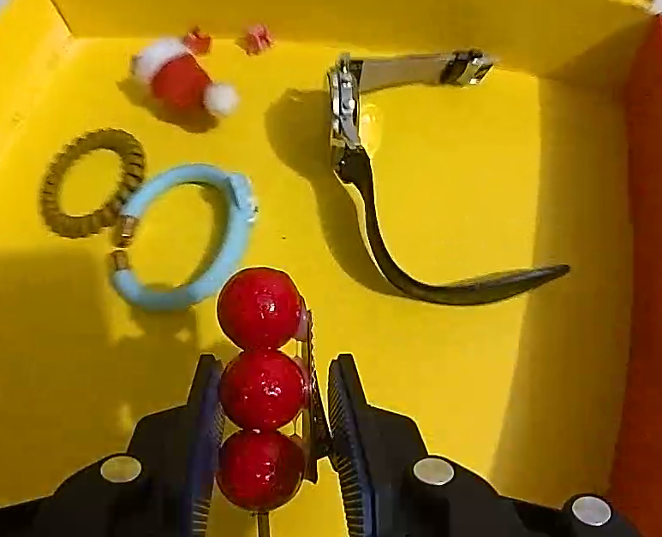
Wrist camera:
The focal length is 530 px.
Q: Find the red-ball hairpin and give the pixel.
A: column 262, row 388
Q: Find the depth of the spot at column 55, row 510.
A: Somewhere near 6.5 centimeters.
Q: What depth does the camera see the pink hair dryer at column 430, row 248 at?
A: I can't tell, because I don't see any pink hair dryer.
